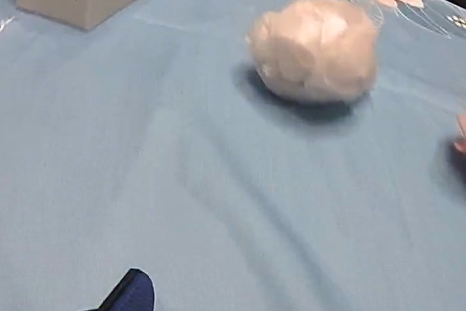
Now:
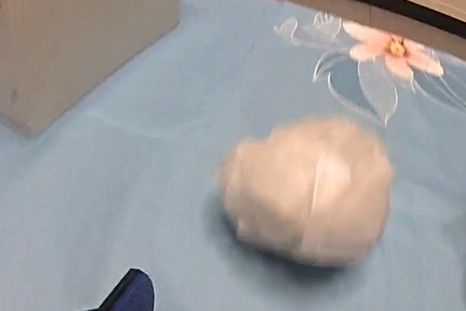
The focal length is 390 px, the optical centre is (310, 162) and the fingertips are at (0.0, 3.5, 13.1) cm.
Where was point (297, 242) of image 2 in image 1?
[307, 76]
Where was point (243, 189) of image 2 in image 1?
[268, 40]
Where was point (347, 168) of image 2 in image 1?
[345, 21]
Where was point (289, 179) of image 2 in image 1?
[303, 23]
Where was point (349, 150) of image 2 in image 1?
[345, 11]
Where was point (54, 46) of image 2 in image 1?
out of view
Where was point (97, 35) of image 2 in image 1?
out of view
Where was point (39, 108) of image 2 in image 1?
[93, 9]
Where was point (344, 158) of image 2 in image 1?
[342, 15]
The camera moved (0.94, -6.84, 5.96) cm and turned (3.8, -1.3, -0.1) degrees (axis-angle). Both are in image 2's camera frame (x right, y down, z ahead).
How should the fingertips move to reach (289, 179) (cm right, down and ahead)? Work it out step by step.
In image 1: (303, 23)
Lens distortion: small
Corrected for the turn = (303, 23) rotated by (-3.8, 1.3, 0.1) degrees = (312, 52)
Parallax in y = 52 - 179 = -127 px
Pixels from centre = 52 - 162 = -110 px
Depth = (focal length * move down - pixels from centre * move ahead) / parallax = (390 * (-6.84) - (-110) * 5.96) / (-127) = (-2667.6 - (-655.6)) / (-127) = -2012 / (-127) = 15.8 cm
Right of the camera = (x - centre x) * depth / focal length = (289 - 310) * 15.8 / 390 = -0.9 cm
Down from the camera = (y - centre y) * depth / focal length = (179 - 162) * 15.8 / 390 = 0.7 cm
Offset = (right, down, depth) - fingertips = (-0.9, 0.7, 15.8) - (0.0, 3.5, 13.1) = (-0.9, -2.8, 2.7) cm
If I closed now, would that point be between the fingertips? no
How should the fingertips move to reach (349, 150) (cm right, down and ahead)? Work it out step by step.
In image 1: (345, 11)
Lens distortion: too large to triangulate
Estimated depth: about 16.1 cm
Right of the camera = (x - centre x) * depth / focal length = (349 - 310) * 16.1 / 390 = 1.6 cm
Down from the camera = (y - centre y) * depth / focal length = (150 - 162) * 16.1 / 390 = -0.5 cm
Offset = (right, down, depth) - fingertips = (1.6, -0.5, 16.1) - (0.0, 3.5, 13.1) = (1.6, -4.0, 3.0) cm
If I closed now, would that point be between the fingertips? no
